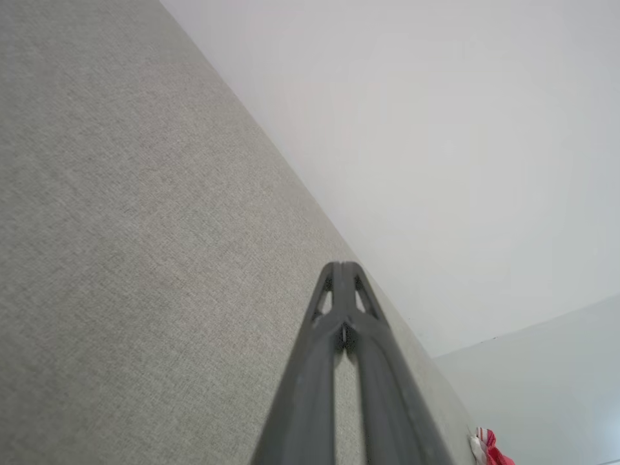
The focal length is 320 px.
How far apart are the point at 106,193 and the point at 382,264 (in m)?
0.619

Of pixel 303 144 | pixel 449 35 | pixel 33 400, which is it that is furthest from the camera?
pixel 303 144

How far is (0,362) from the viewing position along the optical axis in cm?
13.6

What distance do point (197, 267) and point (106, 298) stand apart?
5.6cm

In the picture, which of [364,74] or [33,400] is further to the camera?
[364,74]

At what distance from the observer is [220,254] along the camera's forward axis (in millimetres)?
238

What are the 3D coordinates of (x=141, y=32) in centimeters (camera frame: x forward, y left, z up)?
(31.0, 16.2, 19.3)

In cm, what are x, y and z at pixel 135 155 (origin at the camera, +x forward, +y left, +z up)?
(22.6, 11.8, 5.2)

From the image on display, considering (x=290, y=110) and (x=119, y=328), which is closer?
(x=119, y=328)

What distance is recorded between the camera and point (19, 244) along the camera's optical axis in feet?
0.511

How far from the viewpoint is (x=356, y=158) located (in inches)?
23.70

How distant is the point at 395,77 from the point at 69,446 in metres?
0.554

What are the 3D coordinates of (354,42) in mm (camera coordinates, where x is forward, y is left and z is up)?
(488, -72, 305)

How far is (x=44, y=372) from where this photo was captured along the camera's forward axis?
0.144 m

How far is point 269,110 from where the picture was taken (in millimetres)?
583

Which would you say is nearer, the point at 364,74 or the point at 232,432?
the point at 232,432

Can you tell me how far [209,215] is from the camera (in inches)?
9.76

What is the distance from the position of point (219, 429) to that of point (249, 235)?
0.138 meters

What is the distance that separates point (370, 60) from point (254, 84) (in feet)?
0.677

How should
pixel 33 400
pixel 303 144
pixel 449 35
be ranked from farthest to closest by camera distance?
pixel 303 144, pixel 449 35, pixel 33 400

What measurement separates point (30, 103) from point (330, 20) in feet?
1.425

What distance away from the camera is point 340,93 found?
0.539 metres

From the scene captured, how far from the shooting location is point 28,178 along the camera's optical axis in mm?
171
